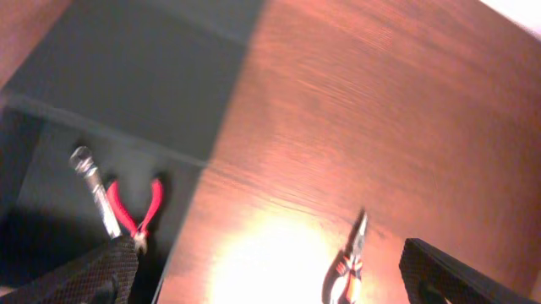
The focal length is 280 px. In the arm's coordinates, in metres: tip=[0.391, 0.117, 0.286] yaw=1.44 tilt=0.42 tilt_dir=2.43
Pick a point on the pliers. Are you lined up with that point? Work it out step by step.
Pliers: pixel (344, 282)
Where the gripper would land: (218, 159)
Offset right in the image ~ 0.199 m
Offset up in the image ~ -0.206 m
Image right, in the arm's axes = (cos(yaw), sin(yaw)) = (cos(1.44), sin(1.44)) = (0.130, 0.991)
Image up, in the arm's axes = (-sin(yaw), cos(yaw)) = (-0.991, 0.130)
Move = offset right * image right + offset up * image up = 0.199 * (0.130, 0.991) + (-0.206) * (-0.991, 0.130) = (0.230, 0.170) m
New position = tip + move = (0.391, 0.117) + (0.230, 0.170) = (0.621, 0.287) m
Length of the move = sqrt(0.230**2 + 0.170**2) = 0.286 m
Lined up (within 0.02 m)? 0.286 >= 0.02, so no
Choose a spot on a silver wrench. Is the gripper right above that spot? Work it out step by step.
Silver wrench: pixel (81, 161)
Where the gripper would land: (218, 159)
Offset right in the image ~ -0.171 m
Offset up in the image ~ 0.002 m
Image right, in the arm's axes = (cos(yaw), sin(yaw)) = (cos(1.44), sin(1.44)) = (0.130, 0.991)
Image up, in the arm's axes = (-sin(yaw), cos(yaw)) = (-0.991, 0.130)
Move = offset right * image right + offset up * image up = -0.171 * (0.130, 0.991) + 0.002 * (-0.991, 0.130) = (-0.024, -0.169) m
New position = tip + move = (0.391, 0.117) + (-0.024, -0.169) = (0.367, -0.052) m
Length of the move = sqrt((-0.024)**2 + (-0.169)**2) = 0.171 m
Lined up (within 0.02 m)? 0.171 >= 0.02, so no
